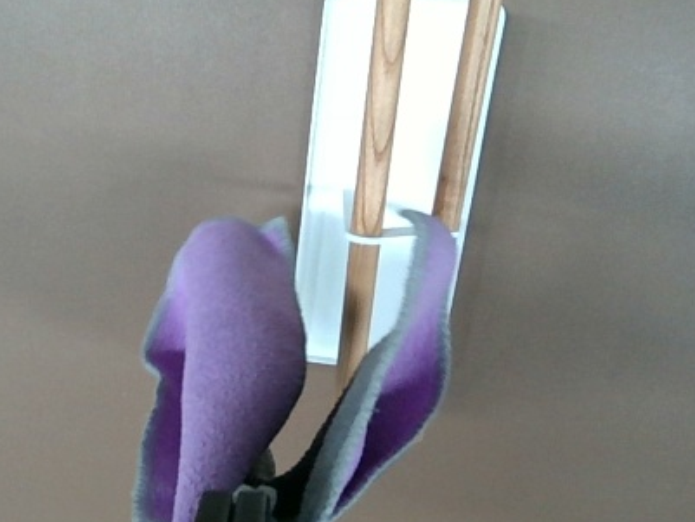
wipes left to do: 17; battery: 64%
[request] How much is the distance from the point at column 642, row 396 to the spot at column 227, row 373, in centimetres? Reply in plain English.
[reply] Estimated: 38.9 cm.
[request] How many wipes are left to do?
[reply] 17 wipes.
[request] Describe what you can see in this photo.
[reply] Two wooden rods run alongside a white panel, with a thin white band crossing in front of at least one of them. Soft purple fabric with grey edges rises from a dark piece at the bottom, in two curled parts. The background is a plain brownish surface.
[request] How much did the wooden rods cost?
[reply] The photo can't show that.
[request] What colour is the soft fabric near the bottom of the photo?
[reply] Purple with grey edges.
